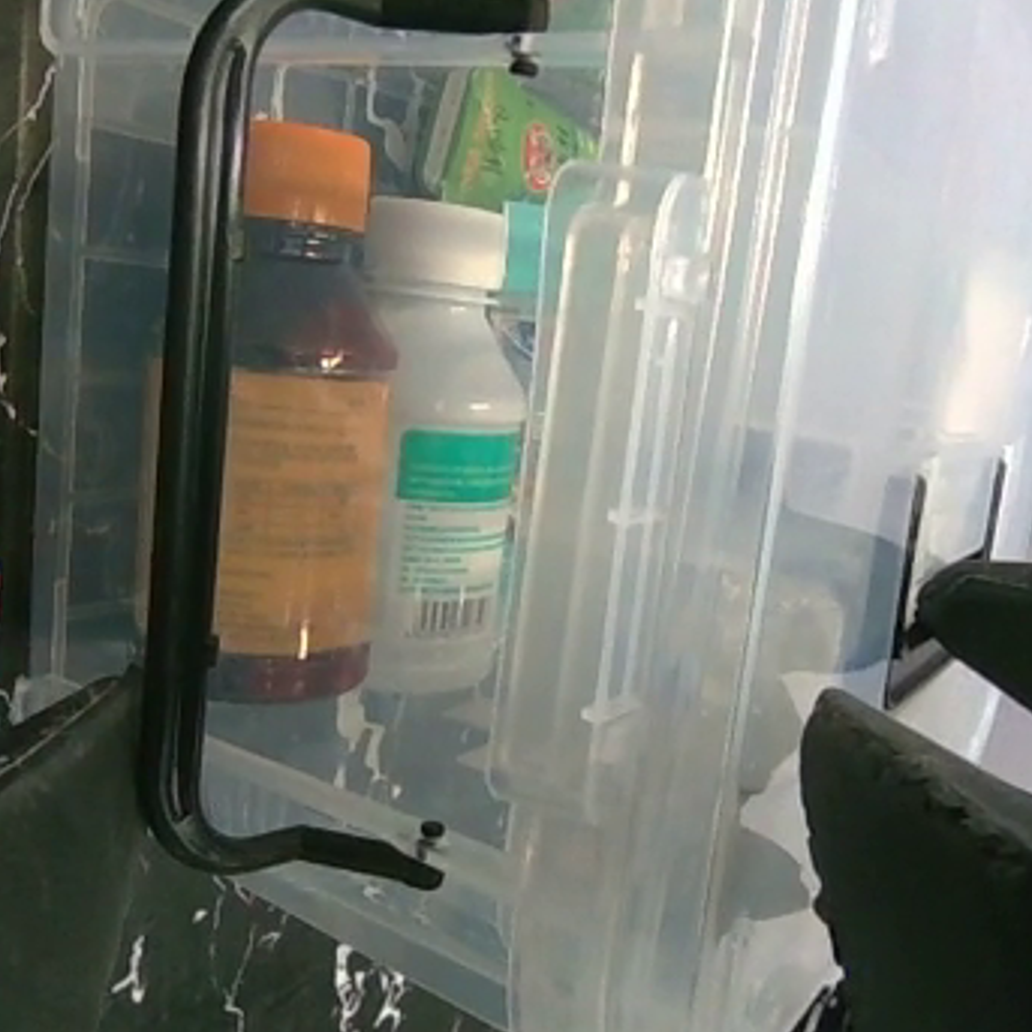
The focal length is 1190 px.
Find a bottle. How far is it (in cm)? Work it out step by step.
Location: (305, 482)
Opposite edges: (291, 698), (326, 131)
Size in the image = sqrt((326 - 291)^2 + (698 - 131)^2) = 568 px
True size: about 9.6 cm
Distance = focal length * true size / size in the image = 1190 * 9.6 / 568 = 20.1 cm
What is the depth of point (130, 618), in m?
0.229
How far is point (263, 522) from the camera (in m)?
0.197
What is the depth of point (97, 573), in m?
0.220
